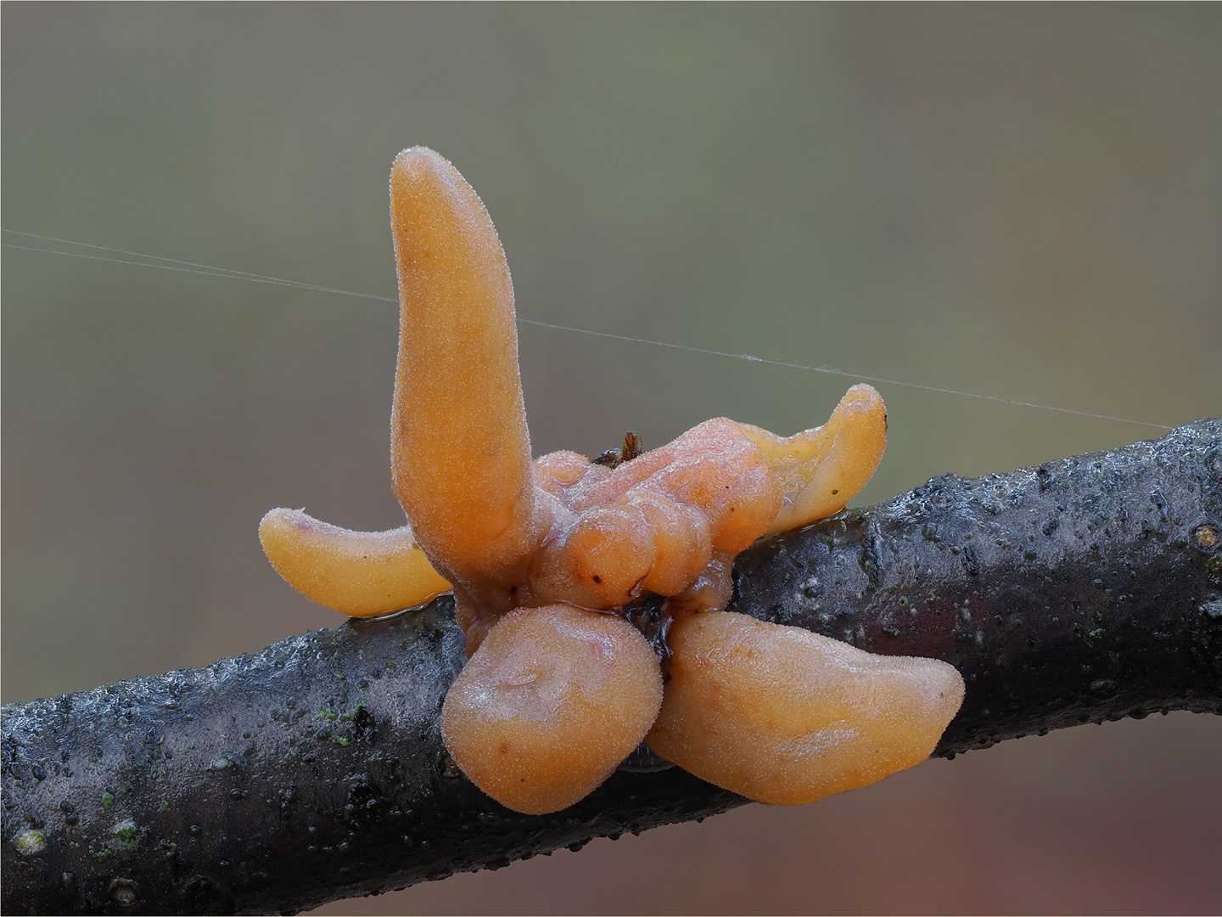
Compute the depth of the rounded fungus lobe at pixel column 458, row 386 in camera coordinates.
A: 1 cm
B: 2 cm
C: 9 cm
D: 5 cm
Answer: D: 5 cm
What distance separates the point at column 916, row 509 from the camera?
A: 6 cm
B: 4 cm
C: 9 cm
Answer: A: 6 cm
Depth reading at the point at column 210, row 707?
A: 15 cm
B: 6 cm
C: 9 cm
Answer: B: 6 cm
